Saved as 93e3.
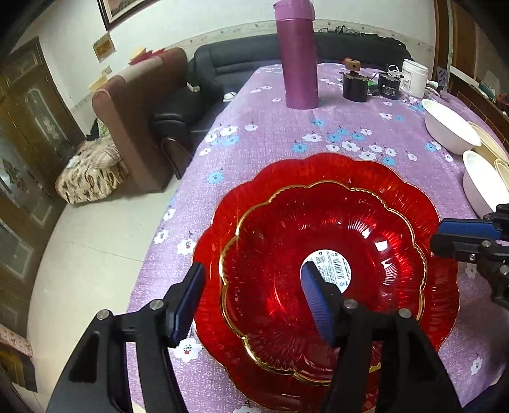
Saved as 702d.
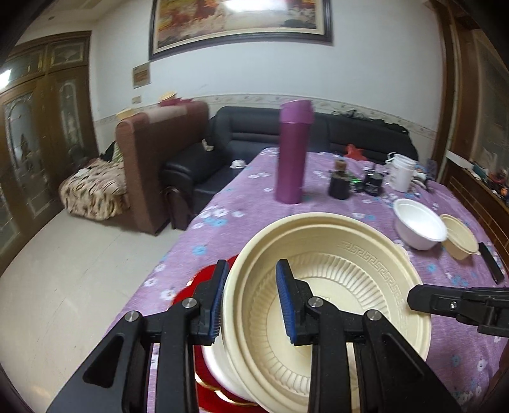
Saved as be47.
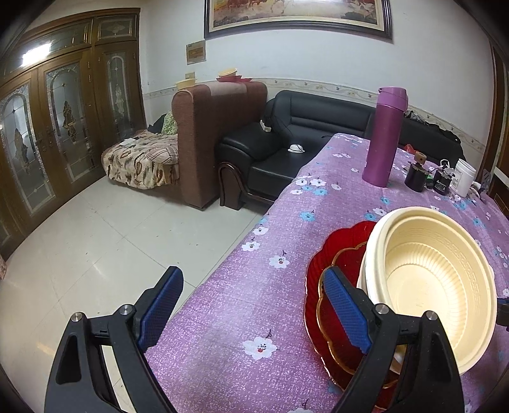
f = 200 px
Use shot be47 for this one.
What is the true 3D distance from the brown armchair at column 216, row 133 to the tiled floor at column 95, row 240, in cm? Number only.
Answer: 133.0
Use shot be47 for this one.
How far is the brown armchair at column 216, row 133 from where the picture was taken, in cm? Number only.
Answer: 127.8
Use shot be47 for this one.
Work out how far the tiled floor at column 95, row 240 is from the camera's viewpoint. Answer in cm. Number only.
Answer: 122.9
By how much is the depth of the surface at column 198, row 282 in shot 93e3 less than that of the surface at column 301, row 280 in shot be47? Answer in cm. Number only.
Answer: 8.8
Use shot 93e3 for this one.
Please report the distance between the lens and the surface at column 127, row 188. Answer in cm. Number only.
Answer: 147.3
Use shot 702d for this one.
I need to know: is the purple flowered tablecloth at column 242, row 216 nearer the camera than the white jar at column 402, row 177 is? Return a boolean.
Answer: True
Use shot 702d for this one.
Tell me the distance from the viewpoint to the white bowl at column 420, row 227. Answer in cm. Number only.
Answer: 33.9
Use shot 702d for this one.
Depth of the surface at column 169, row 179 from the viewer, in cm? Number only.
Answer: 130.0
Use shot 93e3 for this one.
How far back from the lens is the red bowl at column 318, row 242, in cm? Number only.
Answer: 16.5
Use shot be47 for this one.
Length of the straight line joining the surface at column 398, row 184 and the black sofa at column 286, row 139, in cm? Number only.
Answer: 123.4
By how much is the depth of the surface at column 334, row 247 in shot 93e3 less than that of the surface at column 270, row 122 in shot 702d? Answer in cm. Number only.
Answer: 131.0
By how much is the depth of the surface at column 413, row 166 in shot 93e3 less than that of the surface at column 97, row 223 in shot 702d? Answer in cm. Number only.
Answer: 134.0
